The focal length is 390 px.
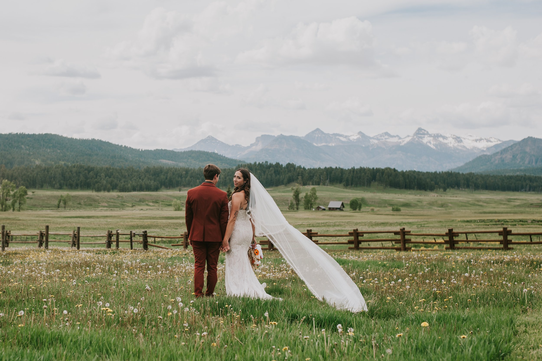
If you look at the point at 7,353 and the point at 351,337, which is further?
the point at 351,337

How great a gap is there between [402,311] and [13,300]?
671 cm

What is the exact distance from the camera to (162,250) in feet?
81.1

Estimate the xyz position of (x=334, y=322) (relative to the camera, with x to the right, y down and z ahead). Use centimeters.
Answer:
(91, 203, 558)

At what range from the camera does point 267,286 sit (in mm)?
9195

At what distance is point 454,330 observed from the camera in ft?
16.8

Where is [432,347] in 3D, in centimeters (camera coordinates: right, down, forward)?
(176, 182, 425)

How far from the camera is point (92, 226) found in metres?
63.3

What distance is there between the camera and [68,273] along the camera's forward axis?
10.6 meters

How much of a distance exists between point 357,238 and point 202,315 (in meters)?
20.2

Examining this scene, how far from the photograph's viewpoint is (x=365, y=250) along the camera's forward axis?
24359mm

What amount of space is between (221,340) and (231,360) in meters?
0.55

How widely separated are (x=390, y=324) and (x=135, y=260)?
11.3m

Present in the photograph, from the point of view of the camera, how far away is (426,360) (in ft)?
12.9

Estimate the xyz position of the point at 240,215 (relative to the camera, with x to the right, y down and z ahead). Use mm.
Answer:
(-673, 758, 8469)

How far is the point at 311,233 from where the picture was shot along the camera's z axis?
84.2 feet

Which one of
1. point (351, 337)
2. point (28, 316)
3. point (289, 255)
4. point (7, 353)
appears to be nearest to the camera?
point (7, 353)

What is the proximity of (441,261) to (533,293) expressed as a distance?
6.61 meters

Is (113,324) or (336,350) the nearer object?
(336,350)

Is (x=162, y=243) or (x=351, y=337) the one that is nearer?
(x=351, y=337)

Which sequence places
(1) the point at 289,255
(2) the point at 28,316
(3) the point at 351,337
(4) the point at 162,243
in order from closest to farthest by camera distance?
(3) the point at 351,337 < (2) the point at 28,316 < (1) the point at 289,255 < (4) the point at 162,243

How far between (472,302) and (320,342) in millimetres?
4195

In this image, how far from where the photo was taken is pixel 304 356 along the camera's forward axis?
4.02m
